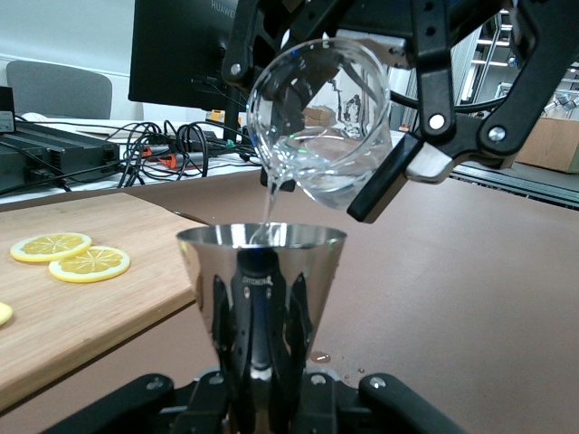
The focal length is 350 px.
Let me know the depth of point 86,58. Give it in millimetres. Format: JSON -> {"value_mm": 2096}
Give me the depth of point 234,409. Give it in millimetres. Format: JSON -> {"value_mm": 99}
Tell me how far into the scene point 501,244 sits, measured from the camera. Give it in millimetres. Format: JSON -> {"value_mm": 603}
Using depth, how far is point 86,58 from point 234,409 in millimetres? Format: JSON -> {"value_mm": 2564}
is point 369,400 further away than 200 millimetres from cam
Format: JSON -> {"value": false}
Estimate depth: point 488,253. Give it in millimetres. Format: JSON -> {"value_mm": 544}
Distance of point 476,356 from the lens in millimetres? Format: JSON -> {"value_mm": 293}
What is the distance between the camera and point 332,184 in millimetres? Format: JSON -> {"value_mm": 170}
